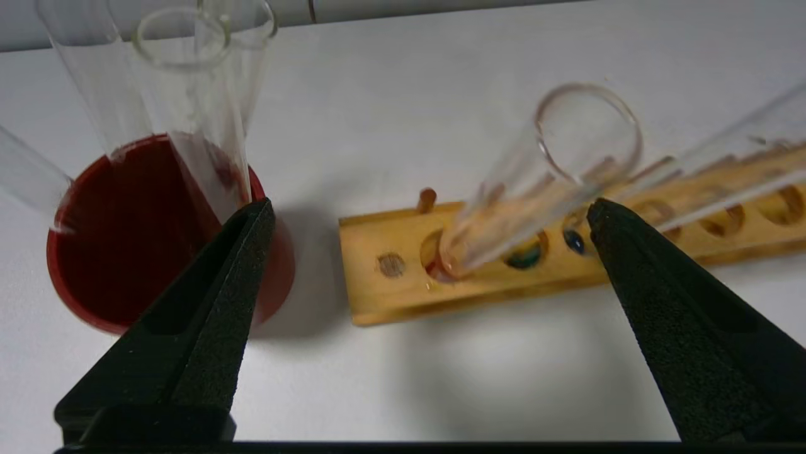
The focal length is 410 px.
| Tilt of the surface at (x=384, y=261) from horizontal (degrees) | 3 |
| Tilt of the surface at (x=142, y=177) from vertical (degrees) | 19 |
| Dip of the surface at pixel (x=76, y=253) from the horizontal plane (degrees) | 79 |
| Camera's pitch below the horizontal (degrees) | 72 |
